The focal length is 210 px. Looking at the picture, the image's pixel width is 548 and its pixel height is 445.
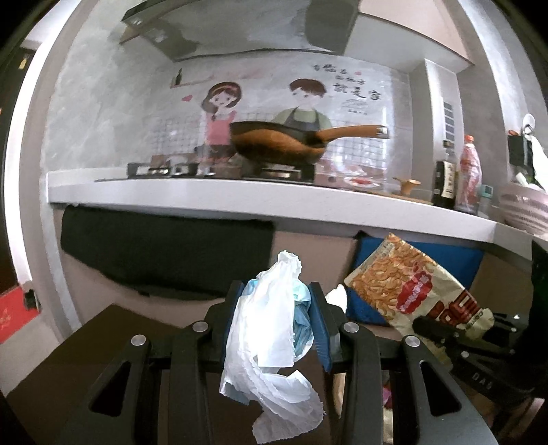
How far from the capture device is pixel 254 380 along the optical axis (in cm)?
7.1

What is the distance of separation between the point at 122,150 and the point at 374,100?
4.022ft

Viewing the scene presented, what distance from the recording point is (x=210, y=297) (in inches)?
15.89

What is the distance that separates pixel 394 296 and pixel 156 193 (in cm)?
39.9

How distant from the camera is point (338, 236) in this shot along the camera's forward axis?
1.202ft

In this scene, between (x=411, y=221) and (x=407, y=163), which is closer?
(x=411, y=221)

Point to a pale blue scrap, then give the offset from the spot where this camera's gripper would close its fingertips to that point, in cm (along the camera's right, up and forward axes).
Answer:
(302, 323), offset (1.5, -1.5, -2.7)

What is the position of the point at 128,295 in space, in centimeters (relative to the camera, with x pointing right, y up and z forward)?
(-38.9, -17.4, 44.5)

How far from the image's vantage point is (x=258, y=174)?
622 mm

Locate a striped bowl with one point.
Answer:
(524, 208)

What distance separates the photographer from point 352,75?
2.436 feet

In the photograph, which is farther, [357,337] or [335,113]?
[335,113]

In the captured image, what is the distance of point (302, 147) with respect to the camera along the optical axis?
50.4 centimetres

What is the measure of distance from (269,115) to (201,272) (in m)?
0.76

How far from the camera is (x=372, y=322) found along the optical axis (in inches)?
15.09

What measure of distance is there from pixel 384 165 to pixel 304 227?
0.70 m

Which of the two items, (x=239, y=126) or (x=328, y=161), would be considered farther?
(x=328, y=161)

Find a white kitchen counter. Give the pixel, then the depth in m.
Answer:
[239, 196], 0.334 m

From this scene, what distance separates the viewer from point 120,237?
1.243 feet

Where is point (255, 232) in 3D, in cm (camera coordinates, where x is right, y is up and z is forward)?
(-3.3, -0.3, 36.5)

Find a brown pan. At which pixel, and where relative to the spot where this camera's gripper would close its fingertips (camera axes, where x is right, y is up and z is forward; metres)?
(281,140), offset (0.016, 0.256, 0.349)

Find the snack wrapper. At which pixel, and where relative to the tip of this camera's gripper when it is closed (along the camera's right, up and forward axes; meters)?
(407, 287), offset (0.116, -0.015, 0.021)
